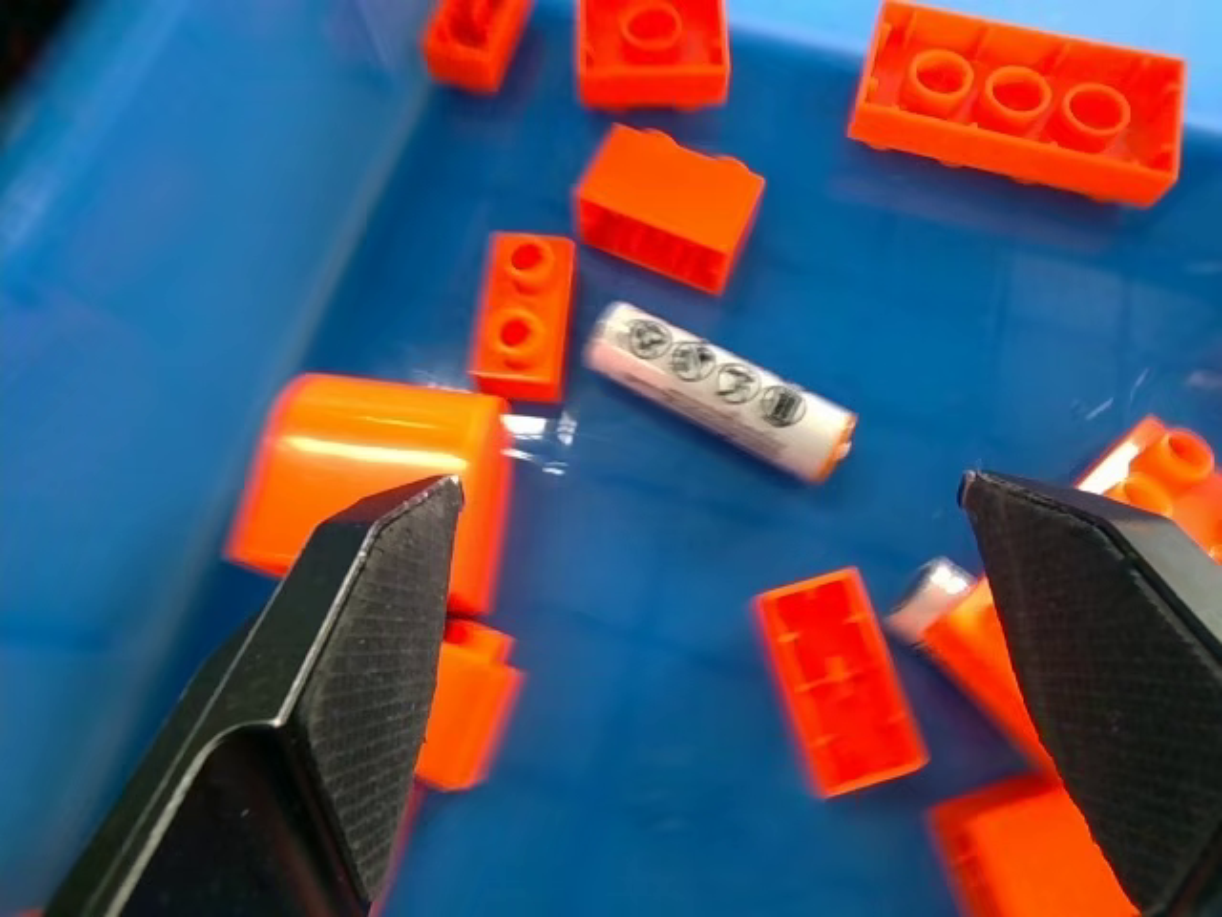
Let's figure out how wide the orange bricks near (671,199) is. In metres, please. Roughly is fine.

0.03 meters

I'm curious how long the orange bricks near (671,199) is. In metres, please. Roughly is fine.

0.04 meters

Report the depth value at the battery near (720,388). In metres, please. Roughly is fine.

0.15 meters

